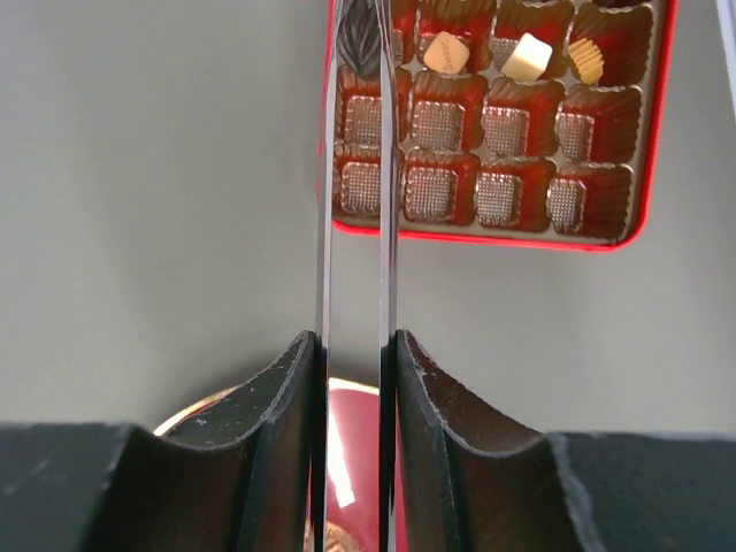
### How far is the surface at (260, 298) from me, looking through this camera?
Looks like 31.2 cm.

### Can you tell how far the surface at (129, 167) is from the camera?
Roughly 30.2 cm from the viewpoint.

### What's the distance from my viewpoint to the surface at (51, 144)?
Close to 30.1 cm.

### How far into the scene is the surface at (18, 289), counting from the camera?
Depth: 31.2 cm.

